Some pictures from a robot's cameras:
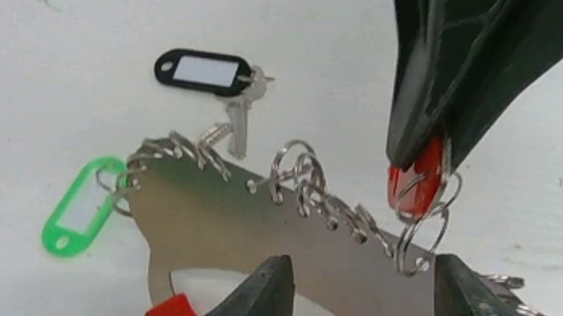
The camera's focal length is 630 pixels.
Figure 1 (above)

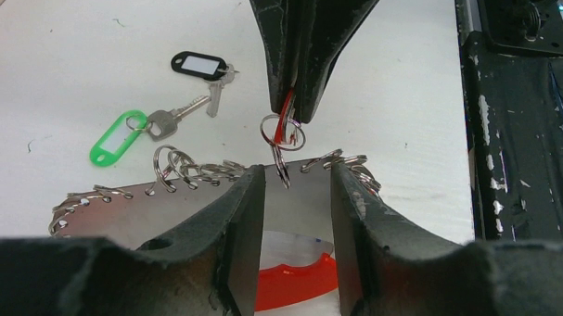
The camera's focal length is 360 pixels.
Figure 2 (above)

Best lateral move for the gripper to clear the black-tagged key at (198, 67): right.
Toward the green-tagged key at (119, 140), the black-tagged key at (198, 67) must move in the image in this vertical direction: down.
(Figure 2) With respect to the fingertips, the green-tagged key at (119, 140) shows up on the left side of the frame.
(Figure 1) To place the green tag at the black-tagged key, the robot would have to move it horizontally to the right in the image.
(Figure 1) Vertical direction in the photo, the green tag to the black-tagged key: up.
